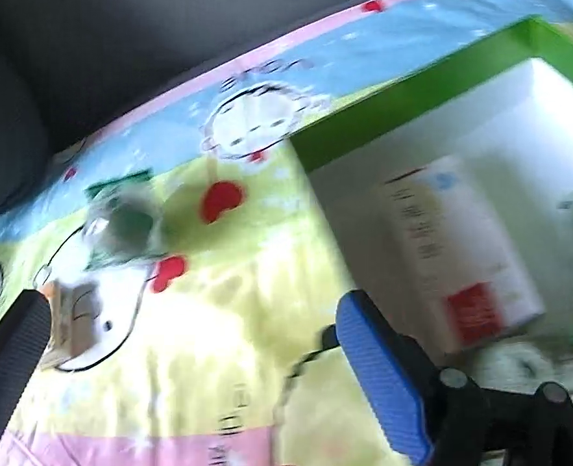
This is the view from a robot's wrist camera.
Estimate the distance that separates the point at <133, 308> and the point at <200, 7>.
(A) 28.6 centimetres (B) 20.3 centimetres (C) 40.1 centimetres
(C)

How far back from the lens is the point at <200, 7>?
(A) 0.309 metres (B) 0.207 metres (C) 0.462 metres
(C)

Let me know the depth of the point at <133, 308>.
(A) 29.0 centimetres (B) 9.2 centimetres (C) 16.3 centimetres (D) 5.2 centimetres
(A)

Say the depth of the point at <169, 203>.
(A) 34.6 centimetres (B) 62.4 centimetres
(A)

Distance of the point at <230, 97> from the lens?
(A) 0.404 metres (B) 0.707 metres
(A)

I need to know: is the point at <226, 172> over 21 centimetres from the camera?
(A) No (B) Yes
(B)

